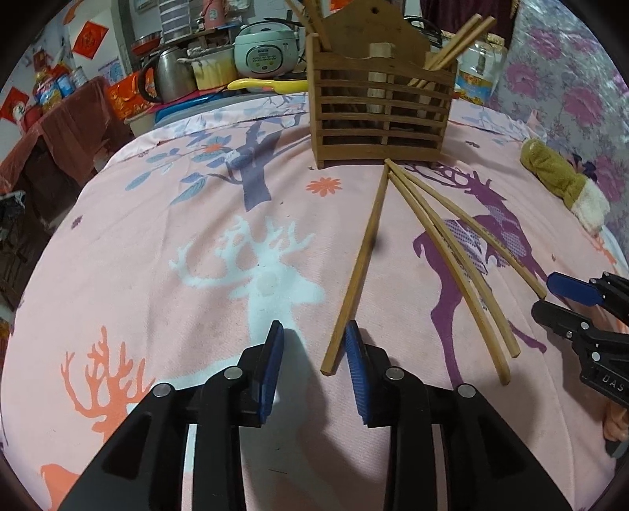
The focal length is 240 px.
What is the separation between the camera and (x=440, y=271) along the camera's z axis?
5.87 inches

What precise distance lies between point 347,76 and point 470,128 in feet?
1.129

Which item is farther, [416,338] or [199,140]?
[199,140]

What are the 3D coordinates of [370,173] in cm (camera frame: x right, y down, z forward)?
(5.3, -9.2, 22.0)

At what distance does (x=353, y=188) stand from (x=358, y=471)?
8.09 inches

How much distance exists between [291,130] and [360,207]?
16.5 cm

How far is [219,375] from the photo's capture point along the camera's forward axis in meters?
0.075

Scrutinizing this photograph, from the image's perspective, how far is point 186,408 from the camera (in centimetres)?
6.4

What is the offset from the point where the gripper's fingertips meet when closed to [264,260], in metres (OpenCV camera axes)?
(-0.033, -0.039, 0.024)

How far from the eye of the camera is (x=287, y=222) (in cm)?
17.6

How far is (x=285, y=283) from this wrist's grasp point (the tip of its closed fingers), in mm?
34

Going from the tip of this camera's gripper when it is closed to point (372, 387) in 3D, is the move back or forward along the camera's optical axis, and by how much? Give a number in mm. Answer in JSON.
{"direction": "back", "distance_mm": 57}

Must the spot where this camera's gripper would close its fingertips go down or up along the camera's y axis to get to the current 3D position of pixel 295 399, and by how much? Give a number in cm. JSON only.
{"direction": "down", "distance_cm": 2.9}

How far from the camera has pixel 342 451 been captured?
89 mm

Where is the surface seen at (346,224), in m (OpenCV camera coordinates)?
(0.023, -0.032, 0.175)

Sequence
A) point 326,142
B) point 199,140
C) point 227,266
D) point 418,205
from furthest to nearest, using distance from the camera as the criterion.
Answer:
point 199,140 → point 326,142 → point 418,205 → point 227,266

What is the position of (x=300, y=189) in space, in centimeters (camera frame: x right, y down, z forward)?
(-1.3, -6.8, 20.2)

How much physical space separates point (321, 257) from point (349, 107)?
0.147m

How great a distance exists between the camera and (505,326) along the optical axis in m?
0.118

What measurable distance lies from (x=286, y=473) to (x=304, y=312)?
0.088 meters

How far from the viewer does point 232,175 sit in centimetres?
21.5

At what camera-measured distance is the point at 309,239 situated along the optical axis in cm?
16.6

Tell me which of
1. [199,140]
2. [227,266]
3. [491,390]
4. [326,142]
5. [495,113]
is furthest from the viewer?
[495,113]

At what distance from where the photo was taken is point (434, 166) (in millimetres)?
237

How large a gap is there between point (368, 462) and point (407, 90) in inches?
10.97

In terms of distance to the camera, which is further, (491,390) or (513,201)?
(513,201)

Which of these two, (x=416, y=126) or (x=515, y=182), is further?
(x=515, y=182)
